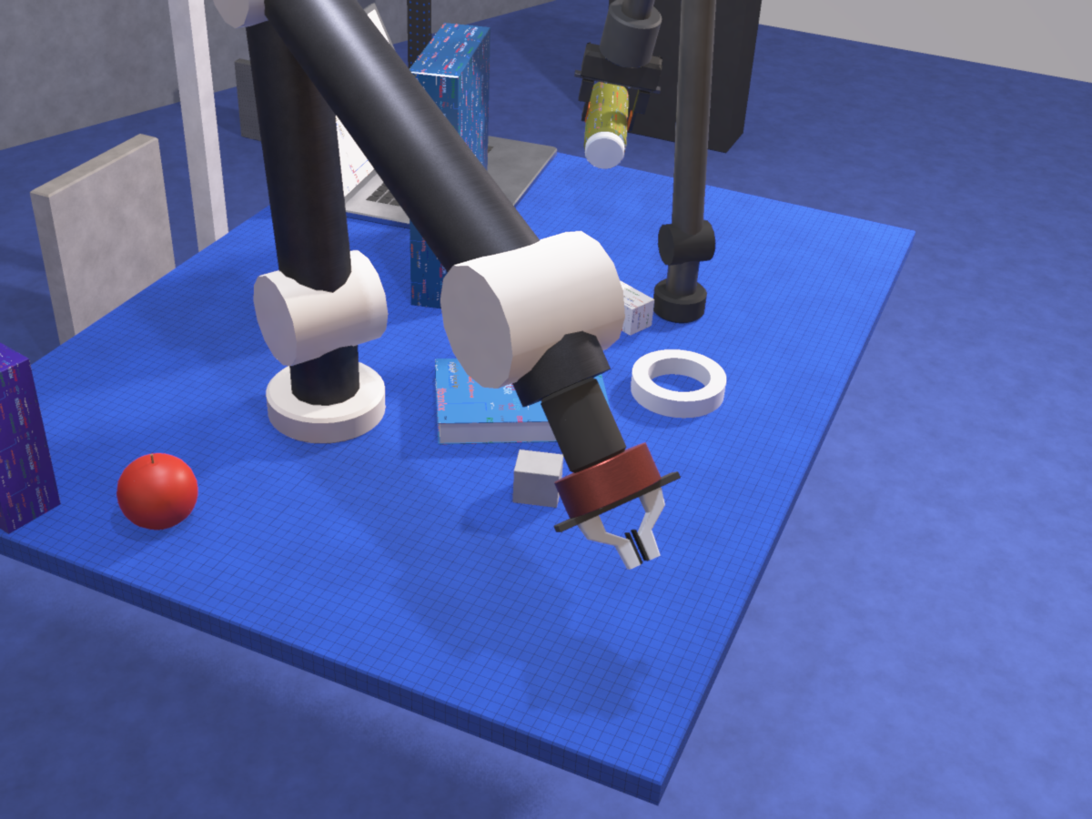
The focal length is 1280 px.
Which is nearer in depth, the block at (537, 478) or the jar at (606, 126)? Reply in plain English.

The block is closest.

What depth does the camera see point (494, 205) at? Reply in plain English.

1.04 metres.

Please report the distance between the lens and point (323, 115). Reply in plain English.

1.27 metres, roughly.

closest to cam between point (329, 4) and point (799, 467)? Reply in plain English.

Point (329, 4) is in front.

